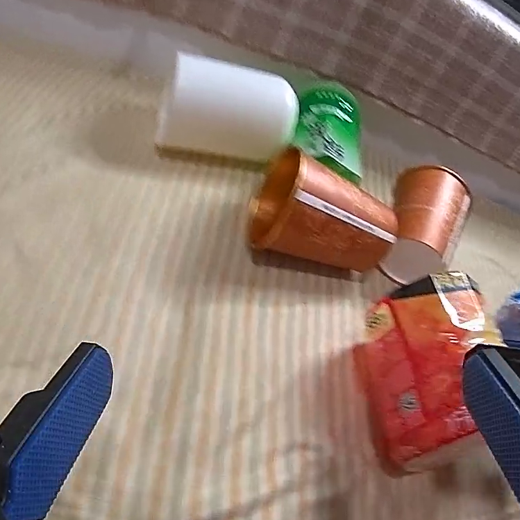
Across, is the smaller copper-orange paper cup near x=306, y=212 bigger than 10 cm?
No
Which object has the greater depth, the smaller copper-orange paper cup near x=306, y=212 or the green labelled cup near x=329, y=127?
The green labelled cup
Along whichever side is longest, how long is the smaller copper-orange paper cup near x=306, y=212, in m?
0.100 m
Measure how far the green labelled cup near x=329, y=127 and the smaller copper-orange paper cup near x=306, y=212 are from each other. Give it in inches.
4.0 in
